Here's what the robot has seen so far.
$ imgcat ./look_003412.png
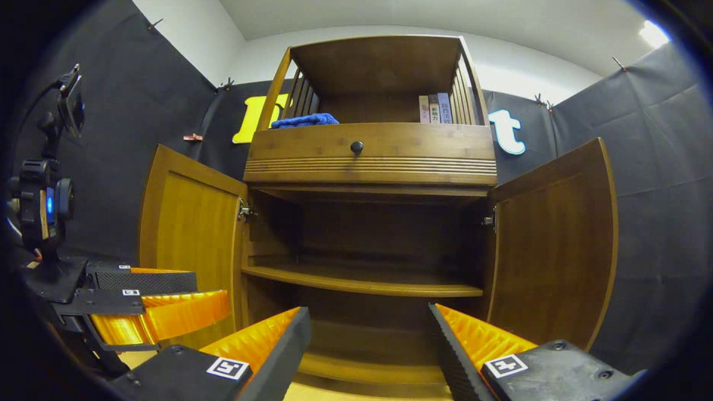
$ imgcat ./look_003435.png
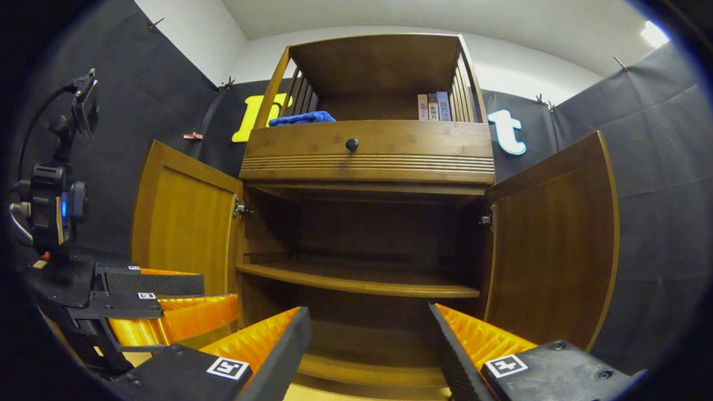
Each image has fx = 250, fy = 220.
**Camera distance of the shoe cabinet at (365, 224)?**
roughly 74.6 centimeters

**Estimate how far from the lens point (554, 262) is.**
roughly 20.7 centimeters

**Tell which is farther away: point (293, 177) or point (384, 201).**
point (384, 201)

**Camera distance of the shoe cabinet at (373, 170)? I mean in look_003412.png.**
roughly 47.5 centimeters

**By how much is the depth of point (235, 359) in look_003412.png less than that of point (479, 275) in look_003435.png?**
34.7 centimeters

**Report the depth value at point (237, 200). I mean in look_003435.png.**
roughly 49.3 centimeters

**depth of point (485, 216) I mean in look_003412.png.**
roughly 44.7 centimeters

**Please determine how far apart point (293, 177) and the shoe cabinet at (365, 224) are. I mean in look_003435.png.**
roughly 32.9 centimeters

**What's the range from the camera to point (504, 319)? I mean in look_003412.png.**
roughly 30.6 centimeters

